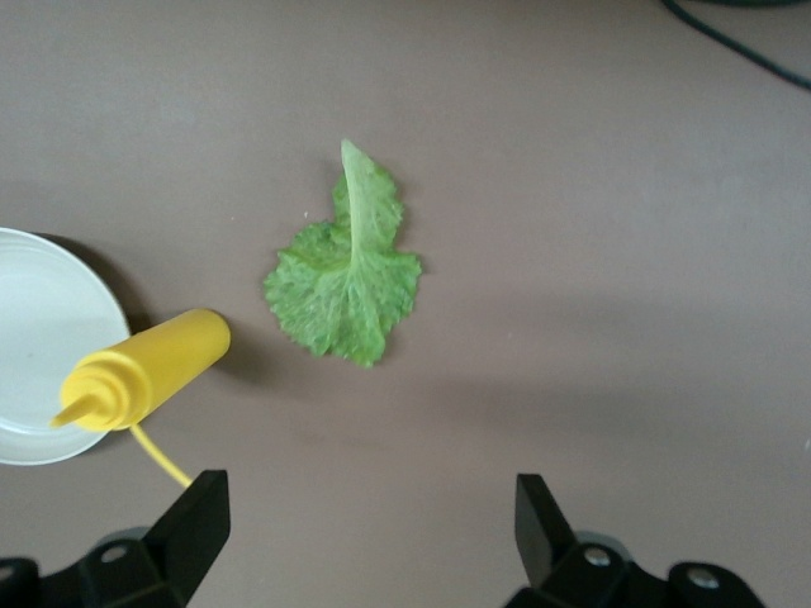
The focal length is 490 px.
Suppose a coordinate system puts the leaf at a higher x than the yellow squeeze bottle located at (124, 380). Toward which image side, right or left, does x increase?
right
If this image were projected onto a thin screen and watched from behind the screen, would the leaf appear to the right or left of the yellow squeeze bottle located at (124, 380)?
left
